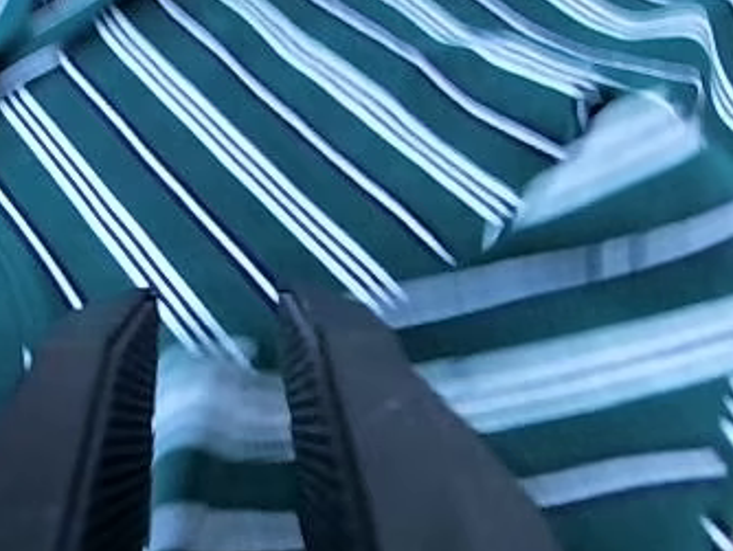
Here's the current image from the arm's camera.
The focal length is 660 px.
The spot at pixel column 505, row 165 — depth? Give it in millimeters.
165mm
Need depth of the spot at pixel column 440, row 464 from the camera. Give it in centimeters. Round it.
7cm
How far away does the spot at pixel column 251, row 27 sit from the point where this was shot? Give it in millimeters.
184mm
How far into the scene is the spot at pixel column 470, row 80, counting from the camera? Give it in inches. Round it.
7in
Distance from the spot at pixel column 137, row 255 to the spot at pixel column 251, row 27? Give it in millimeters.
78mm
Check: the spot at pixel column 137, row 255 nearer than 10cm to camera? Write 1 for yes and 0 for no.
0
